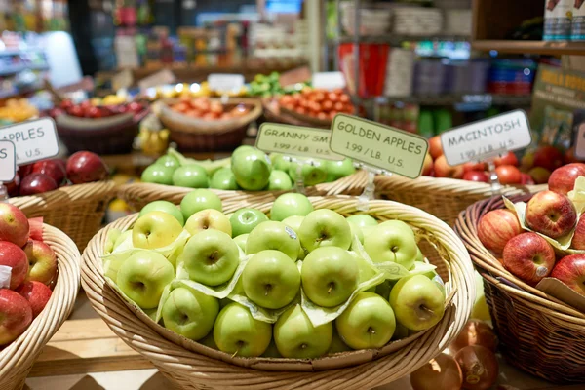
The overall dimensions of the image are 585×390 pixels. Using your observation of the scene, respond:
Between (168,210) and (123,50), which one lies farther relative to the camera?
(123,50)

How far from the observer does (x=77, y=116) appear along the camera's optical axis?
3055 mm

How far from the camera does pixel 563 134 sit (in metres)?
2.02

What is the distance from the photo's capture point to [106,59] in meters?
9.48

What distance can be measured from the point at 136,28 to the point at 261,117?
19.3 ft

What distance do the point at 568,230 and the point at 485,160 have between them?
42 cm

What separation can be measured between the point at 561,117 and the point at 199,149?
6.27 ft

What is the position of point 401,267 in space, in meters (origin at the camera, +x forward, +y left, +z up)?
(0.95, -0.20, -0.13)

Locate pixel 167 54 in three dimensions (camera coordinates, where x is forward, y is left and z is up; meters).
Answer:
(6.14, 1.45, 1.63)

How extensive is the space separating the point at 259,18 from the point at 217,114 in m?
5.42

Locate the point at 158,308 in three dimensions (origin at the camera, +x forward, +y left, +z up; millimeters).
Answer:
(964, 244, -207)

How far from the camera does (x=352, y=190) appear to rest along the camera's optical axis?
1.62 metres

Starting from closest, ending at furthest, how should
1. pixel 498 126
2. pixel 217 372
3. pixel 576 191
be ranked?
1. pixel 217 372
2. pixel 576 191
3. pixel 498 126

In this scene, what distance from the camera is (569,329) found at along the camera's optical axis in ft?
3.36

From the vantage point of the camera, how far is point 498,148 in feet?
5.20

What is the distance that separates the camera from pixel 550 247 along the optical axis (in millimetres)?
1174

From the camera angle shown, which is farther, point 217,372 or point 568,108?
point 568,108

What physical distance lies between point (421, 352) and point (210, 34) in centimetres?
587

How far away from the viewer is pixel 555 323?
1.04 m

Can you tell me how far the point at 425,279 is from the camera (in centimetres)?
96

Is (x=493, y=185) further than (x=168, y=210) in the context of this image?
Yes

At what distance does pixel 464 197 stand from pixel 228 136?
5.70 feet

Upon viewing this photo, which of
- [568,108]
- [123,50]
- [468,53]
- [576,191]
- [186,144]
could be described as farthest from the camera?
[123,50]
